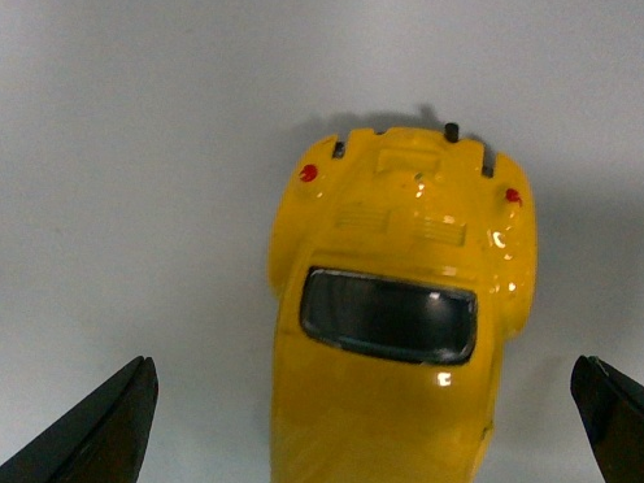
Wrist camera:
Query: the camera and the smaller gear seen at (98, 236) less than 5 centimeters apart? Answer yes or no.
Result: I can't spot any smaller gear.
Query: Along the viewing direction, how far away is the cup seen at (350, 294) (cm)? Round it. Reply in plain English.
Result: I can't spot any cup.
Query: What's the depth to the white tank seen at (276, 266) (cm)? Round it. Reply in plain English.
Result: I can't see the white tank here.
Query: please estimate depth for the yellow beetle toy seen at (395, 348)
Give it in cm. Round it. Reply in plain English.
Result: Roughly 8 centimeters.
